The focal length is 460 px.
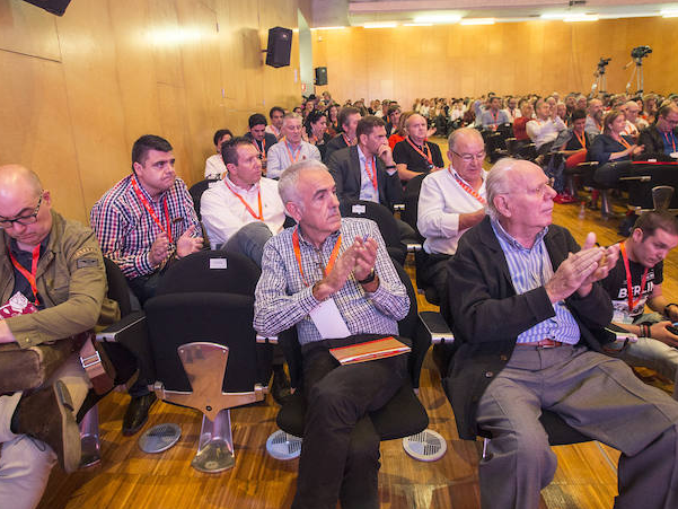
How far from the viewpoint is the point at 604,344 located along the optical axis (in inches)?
72.5

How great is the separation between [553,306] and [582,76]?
2027 centimetres

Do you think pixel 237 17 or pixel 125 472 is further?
pixel 237 17

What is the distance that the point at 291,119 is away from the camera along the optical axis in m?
5.27

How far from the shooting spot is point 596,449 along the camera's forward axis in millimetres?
2220

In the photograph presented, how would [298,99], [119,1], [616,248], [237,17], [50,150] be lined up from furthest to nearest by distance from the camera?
[298,99]
[237,17]
[119,1]
[50,150]
[616,248]

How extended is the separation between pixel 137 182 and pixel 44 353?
1.27 metres

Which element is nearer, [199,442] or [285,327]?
[285,327]

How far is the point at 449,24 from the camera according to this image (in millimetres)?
18533

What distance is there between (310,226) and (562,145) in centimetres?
623

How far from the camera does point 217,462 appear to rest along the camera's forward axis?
84.0 inches

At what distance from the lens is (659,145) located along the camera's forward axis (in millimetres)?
5875

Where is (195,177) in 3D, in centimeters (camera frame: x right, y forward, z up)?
(-156, 503, 84)

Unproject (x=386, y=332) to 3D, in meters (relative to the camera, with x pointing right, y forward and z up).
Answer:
(0.19, 1.92, -0.32)

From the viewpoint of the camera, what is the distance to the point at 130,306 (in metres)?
2.07

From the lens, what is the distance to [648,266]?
2.38 meters

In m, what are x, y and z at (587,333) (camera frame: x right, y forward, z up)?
(0.96, 1.82, -0.30)

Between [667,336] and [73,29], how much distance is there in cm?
390

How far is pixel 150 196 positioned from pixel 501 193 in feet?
6.23

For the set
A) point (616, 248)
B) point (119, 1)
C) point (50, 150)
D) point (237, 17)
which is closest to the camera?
point (616, 248)

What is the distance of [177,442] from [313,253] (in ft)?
4.01

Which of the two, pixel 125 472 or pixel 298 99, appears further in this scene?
pixel 298 99

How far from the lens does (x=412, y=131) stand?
4687 millimetres
